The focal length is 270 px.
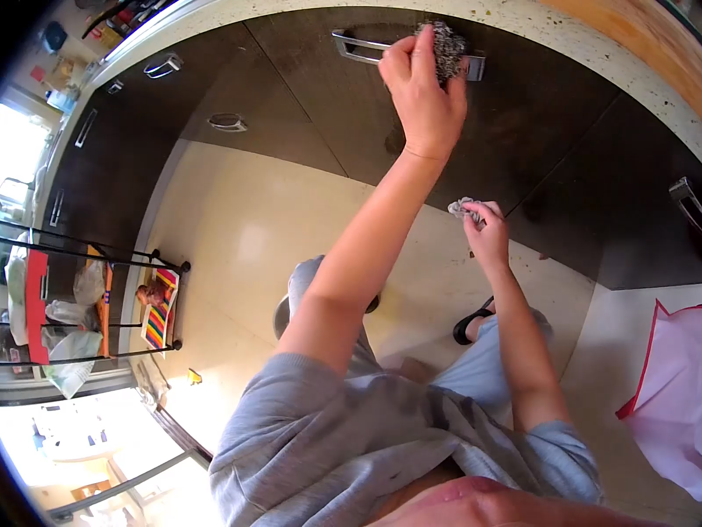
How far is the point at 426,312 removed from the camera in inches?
33.57

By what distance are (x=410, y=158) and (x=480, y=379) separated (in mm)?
380

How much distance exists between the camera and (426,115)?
20.7 cm

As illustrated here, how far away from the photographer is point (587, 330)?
2.007 ft

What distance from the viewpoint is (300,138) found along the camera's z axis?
73.2cm

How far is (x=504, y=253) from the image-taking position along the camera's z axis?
0.37 meters

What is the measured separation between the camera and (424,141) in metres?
0.23

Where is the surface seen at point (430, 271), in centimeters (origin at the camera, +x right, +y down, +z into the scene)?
(26.3, 2.6, 86.6)

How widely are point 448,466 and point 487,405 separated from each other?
0.27m

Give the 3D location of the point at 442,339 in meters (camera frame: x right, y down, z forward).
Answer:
(0.289, 0.243, 0.799)

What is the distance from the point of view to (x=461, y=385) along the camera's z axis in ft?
1.39

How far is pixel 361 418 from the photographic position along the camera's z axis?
8.09 inches

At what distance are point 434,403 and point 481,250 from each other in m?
0.24

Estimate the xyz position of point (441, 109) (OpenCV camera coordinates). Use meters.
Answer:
(0.077, -0.138, 0.202)

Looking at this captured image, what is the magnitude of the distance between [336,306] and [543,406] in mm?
294

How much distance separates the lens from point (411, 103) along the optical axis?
206 mm
